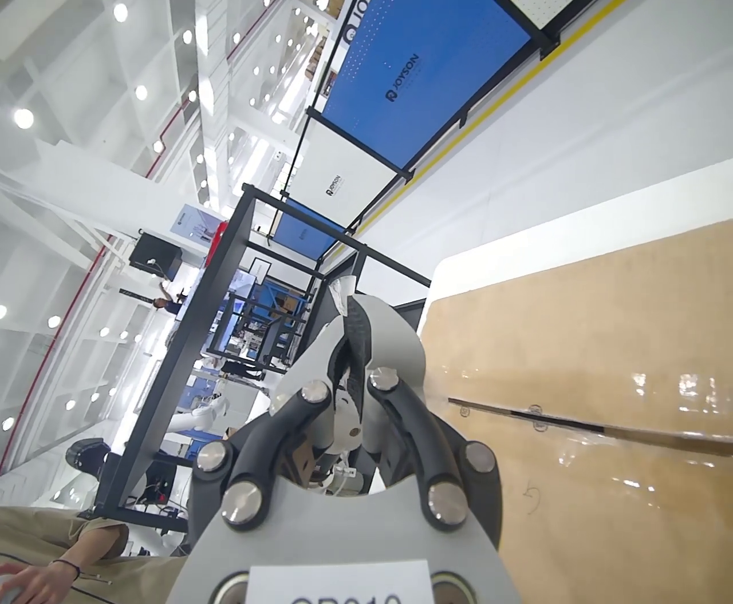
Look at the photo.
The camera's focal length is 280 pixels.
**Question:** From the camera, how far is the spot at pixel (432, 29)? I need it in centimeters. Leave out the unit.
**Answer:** 171.3

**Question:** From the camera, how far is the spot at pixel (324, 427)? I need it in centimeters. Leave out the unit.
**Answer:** 8.2

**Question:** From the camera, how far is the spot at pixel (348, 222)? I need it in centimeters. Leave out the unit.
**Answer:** 381.5

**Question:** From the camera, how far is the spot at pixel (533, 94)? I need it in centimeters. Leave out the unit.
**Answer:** 160.7

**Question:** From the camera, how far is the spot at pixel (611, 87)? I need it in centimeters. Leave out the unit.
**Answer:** 111.4

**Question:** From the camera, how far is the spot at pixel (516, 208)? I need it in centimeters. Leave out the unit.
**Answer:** 138.1

